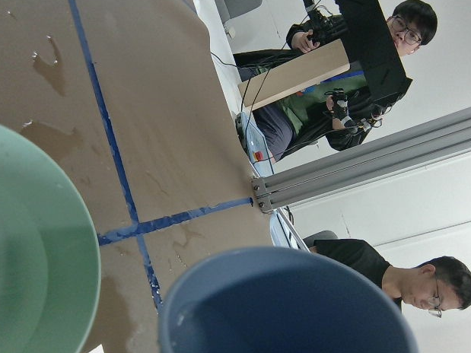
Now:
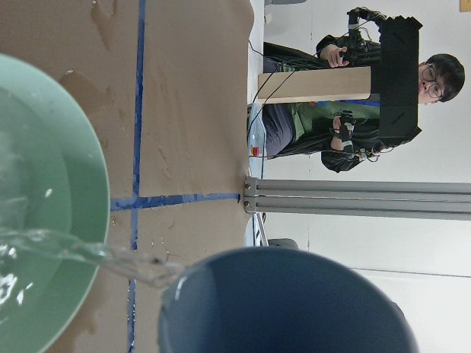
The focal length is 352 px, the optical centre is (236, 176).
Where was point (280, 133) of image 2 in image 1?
[279, 132]
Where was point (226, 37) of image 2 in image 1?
[185, 56]
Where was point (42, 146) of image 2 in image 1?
[13, 193]
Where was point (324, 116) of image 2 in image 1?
[316, 102]
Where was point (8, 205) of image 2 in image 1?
out of view
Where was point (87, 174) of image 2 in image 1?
[65, 206]
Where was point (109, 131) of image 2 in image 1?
[87, 168]
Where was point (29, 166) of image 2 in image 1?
[8, 215]
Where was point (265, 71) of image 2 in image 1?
[243, 80]
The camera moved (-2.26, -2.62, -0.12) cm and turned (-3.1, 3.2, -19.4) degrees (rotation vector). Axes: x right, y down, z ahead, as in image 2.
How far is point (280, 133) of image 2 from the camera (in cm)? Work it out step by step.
Same point in image 1: (279, 132)
Lens distortion: small
Without the rotation = (279, 132) rotated by (3.1, -3.2, 19.4) degrees = (275, 127)
Parallax in y = 127 - 133 = -6 px, too small to triangulate
Depth by eye: about 154.7 cm
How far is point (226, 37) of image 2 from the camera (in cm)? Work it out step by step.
Same point in image 1: (185, 56)
Lens distortion: small
Without the rotation = (185, 56) rotated by (3.1, -3.2, 19.4) degrees = (211, 20)
Parallax in y = 20 - 37 = -17 px
Pixels from centre = 20 - 176 = -156 px
Depth = (focal length * move down - pixels from centre * move ahead) / parallax = (352 * (-2.62) - (-156) * (-0.12)) / (-17) = (-922.24 - 18.72) / (-17) = -940.96 / (-17) = 55.4 cm
